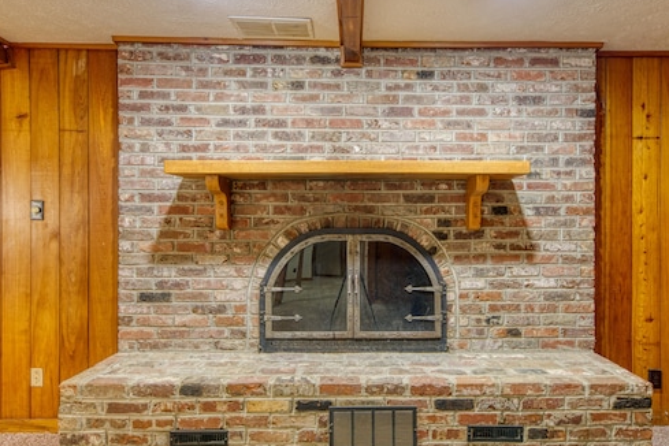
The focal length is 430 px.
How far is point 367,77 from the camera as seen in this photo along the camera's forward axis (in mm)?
2172

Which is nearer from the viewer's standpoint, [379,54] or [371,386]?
[371,386]

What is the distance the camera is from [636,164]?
2199 mm

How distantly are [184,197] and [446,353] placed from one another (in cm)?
153

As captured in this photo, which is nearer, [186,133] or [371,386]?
[371,386]

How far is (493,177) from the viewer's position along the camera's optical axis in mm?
2051

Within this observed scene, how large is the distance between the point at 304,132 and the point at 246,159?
1.05ft

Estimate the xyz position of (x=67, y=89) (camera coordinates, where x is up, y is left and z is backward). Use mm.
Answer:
(700, 1393, -2327)

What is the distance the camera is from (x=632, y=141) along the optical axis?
220cm

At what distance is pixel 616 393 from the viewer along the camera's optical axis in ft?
5.58

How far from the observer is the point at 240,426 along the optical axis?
1.78 m

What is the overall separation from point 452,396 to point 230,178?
56.4 inches

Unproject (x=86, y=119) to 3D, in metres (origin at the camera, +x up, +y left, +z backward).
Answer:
(0.54, 1.29, -2.32)

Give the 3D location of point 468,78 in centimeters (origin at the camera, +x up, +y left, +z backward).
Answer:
(74, -69, -215)

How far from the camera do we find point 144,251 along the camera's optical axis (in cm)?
221

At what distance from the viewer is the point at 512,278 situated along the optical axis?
214 cm

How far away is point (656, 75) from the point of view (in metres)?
2.20

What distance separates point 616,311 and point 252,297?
1920 mm

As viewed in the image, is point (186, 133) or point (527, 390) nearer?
point (527, 390)

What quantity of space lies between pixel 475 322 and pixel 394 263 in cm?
51

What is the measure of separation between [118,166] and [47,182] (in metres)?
0.41
